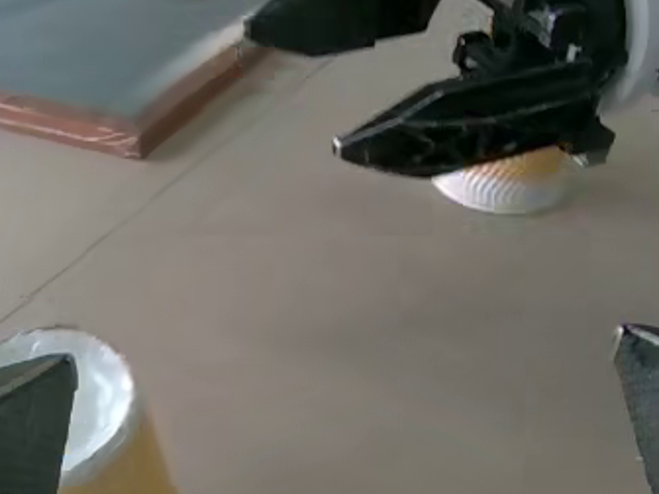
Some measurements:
(1) closer one? the spot at pixel x=632, y=97 / the spot at pixel x=220, y=53
A. the spot at pixel x=220, y=53 B. the spot at pixel x=632, y=97
Solution: B
(2) What's the as-the-crow-flies distance from the spot at pixel x=487, y=38 to the spot at pixel x=632, y=97?
A. 0.01 m B. 0.03 m C. 0.06 m D. 0.02 m
Solution: C
(3) what is the distance from camera to the spot at pixel x=63, y=85 minus the distance to the spot at pixel x=487, y=38
A. 0.36 m B. 0.11 m C. 0.65 m D. 0.20 m
Solution: D
(4) Next, the distance between the spot at pixel x=63, y=85 and the spot at pixel x=220, y=53.
A. 0.05 m B. 0.25 m C. 0.11 m
Solution: C
(5) How far is the spot at pixel x=454, y=304 from me, looking through this camera?
A. 1.60 m B. 0.74 m C. 0.34 m
Solution: C
(6) Check whether the spot at pixel x=532, y=246 lies at a greater depth than the spot at pixel x=552, y=53.
A. Yes B. No
Solution: A
(7) If you measured straight from the spot at pixel x=552, y=53 to the spot at pixel x=454, y=304 with a ruler, what would you get?
A. 0.12 m B. 0.20 m
Solution: A
